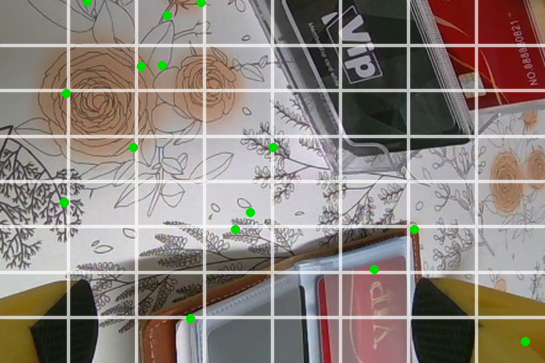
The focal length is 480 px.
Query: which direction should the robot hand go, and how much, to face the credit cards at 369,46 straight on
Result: Just 0.046 m to the right and 0.019 m up.
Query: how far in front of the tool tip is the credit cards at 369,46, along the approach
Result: Roughly 0.112 m ahead of the tips.
